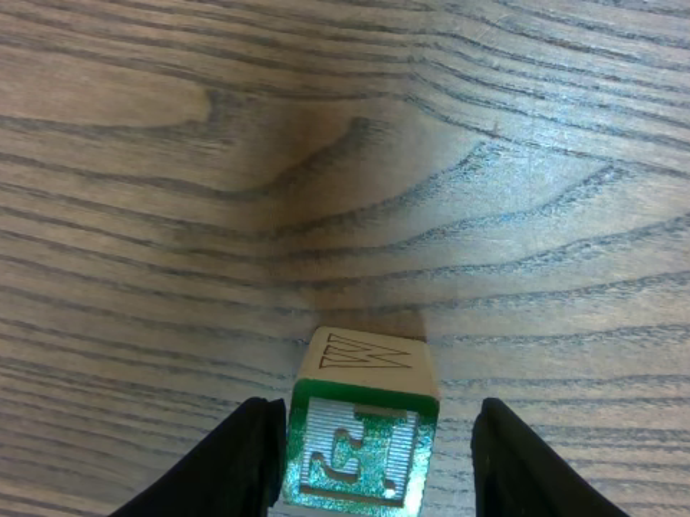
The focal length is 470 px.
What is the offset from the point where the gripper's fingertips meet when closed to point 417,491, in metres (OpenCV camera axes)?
(0.012, 0.014, 0.001)

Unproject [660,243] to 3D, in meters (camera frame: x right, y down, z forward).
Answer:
(0.080, -0.004, 0.114)

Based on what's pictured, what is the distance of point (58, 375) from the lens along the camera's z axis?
13.5cm

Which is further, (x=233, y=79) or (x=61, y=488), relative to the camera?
(x=61, y=488)

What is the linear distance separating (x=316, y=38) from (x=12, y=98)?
0.080 metres

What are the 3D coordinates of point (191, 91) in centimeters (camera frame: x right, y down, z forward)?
(-3.8, -4.2, 11.7)

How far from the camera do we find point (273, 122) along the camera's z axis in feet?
0.382

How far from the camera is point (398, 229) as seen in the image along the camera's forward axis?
119 mm

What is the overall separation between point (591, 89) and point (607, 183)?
0.023 metres

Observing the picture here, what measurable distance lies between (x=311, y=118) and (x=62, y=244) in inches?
2.97

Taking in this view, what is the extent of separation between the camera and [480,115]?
0.112m

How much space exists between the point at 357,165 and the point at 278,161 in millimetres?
20

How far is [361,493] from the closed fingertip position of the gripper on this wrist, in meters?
0.015

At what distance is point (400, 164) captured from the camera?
11.6cm

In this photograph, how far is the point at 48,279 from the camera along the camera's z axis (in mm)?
130

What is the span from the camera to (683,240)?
11.3 cm

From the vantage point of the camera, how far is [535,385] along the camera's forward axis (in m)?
0.123

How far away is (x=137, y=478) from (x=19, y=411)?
0.039 metres

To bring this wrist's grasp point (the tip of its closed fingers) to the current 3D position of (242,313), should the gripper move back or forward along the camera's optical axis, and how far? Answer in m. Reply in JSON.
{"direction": "forward", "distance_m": 0.032}

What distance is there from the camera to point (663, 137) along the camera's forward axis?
0.358 ft

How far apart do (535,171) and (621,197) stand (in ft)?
0.074

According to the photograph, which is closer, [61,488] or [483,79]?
[483,79]

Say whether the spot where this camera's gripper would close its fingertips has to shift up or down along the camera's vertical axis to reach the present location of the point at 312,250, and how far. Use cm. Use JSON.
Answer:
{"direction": "up", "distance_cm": 3.6}

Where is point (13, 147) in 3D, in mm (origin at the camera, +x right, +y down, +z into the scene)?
(-86, -29, 124)
